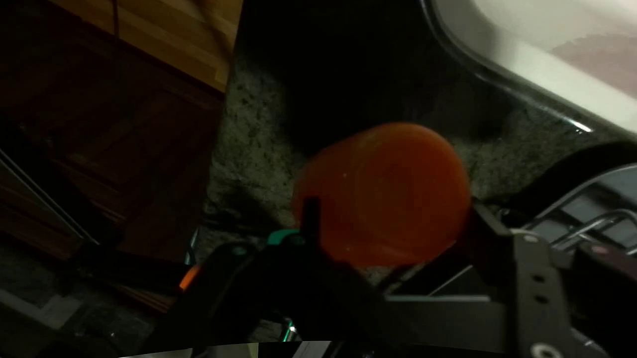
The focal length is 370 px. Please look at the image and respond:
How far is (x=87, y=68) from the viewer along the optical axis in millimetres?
1248

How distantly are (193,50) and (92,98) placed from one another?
1.278ft

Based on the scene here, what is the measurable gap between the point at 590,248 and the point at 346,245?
8.1cm

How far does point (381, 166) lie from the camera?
136 mm

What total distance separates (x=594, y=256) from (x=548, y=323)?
0.049 metres

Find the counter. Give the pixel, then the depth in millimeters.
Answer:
[251,130], 317 millimeters

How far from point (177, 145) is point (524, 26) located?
41.84 inches

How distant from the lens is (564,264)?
0.389ft

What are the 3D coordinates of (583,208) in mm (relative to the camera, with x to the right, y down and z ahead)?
(167, 18, 234)

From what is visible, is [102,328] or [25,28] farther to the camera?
[25,28]

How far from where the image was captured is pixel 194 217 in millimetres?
991

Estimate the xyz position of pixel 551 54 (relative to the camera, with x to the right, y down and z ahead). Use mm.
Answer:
(157, -86, 249)

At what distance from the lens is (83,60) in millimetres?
1269

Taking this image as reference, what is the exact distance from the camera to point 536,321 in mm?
78

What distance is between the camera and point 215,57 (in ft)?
4.439

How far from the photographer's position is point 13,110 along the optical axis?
105.6 centimetres

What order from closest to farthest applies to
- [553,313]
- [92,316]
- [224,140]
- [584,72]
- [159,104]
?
[553,313], [584,72], [224,140], [92,316], [159,104]

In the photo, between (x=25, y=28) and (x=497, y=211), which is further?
(x=25, y=28)
